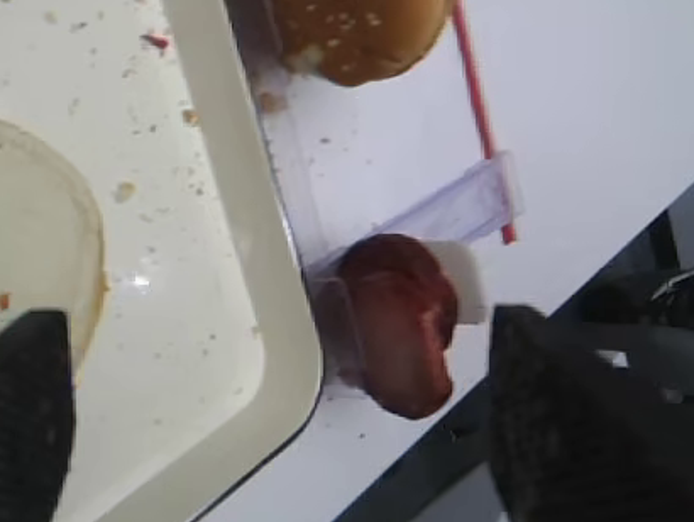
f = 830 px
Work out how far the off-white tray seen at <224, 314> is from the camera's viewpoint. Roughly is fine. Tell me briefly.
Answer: 33 centimeters.
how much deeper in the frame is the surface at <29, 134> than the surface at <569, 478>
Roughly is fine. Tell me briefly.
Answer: 17 centimeters behind.
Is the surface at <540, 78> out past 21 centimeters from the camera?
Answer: yep
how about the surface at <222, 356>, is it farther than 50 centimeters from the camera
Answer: nope
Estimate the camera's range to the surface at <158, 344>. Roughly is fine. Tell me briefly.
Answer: Somewhere near 31 centimeters.
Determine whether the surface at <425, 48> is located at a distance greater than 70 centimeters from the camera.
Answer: nope
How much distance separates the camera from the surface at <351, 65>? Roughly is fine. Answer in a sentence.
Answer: I'd say 29 centimeters.
